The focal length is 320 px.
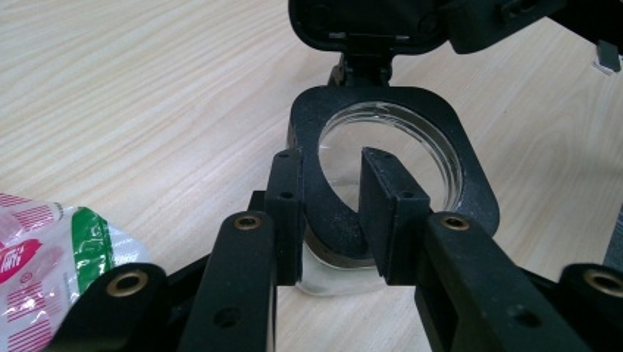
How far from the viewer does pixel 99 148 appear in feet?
0.630

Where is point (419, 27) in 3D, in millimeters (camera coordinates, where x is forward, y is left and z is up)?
(130, -44, 61)

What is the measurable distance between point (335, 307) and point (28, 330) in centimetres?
12.6

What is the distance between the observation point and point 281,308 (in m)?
0.166

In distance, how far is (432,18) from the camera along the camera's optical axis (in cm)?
12.8

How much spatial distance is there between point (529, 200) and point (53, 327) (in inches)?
10.72

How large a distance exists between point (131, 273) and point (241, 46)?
0.761ft

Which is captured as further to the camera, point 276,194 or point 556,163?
point 556,163

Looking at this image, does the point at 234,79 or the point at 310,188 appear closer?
the point at 310,188

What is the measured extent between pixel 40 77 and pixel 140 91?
63 millimetres

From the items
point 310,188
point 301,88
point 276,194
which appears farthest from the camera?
point 301,88

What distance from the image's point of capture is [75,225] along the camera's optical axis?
0.388 ft

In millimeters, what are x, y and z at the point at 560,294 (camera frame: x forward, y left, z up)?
(60, -47, -22)

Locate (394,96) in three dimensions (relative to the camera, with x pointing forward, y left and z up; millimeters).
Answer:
(130, -34, 33)

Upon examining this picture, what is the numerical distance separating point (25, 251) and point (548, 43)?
45.2cm

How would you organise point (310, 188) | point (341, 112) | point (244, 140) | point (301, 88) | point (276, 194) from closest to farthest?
point (276, 194) < point (310, 188) < point (341, 112) < point (244, 140) < point (301, 88)

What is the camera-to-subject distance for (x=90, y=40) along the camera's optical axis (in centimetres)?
23.3

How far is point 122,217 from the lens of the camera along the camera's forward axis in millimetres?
174

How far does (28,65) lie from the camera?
8.41 inches

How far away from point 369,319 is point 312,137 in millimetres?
114

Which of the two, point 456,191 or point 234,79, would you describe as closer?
point 456,191

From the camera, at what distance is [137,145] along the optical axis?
0.647 ft

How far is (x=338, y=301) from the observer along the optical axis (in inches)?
6.77
